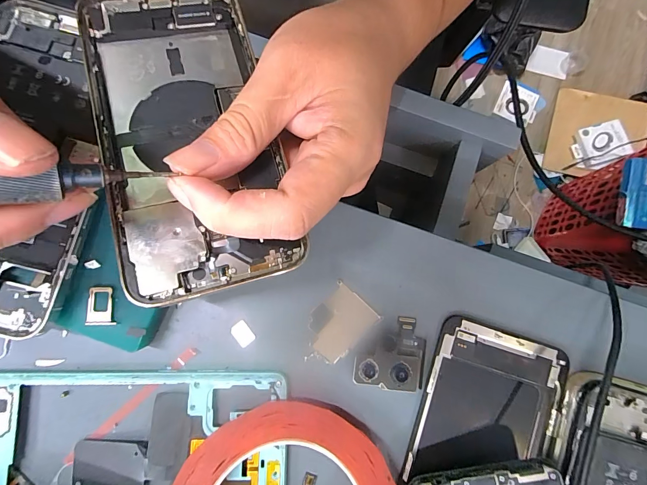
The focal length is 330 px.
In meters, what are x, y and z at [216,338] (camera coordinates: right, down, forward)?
(-0.058, 0.052, 0.180)

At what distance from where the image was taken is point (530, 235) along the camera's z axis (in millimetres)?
914

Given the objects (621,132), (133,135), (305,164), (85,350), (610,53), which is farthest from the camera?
(610,53)

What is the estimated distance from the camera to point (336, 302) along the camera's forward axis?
0.611ft

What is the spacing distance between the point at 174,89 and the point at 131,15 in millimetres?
45

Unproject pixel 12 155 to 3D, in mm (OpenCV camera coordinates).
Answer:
(-80, -22, 85)

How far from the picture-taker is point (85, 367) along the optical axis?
176 millimetres

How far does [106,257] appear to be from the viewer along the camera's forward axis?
0.542ft

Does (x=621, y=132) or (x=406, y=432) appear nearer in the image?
(x=406, y=432)

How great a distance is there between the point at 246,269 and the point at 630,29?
144.0cm

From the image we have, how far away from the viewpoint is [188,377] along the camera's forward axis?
175 millimetres

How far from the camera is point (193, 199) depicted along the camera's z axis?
126 millimetres

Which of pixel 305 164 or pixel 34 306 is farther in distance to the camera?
pixel 34 306

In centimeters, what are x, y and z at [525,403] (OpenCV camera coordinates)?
(12.3, 9.7, 20.2)

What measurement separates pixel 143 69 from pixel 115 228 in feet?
0.276

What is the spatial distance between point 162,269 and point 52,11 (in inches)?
6.01

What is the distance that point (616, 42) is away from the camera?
100.7cm

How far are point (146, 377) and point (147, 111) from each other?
0.134 metres

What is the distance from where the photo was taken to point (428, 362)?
0.184 meters

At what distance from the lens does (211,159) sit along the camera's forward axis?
13.5cm

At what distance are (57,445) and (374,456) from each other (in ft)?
0.536

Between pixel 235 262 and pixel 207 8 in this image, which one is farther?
pixel 207 8

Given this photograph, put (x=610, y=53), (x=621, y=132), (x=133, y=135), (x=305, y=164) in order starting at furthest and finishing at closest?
(x=610, y=53), (x=621, y=132), (x=133, y=135), (x=305, y=164)
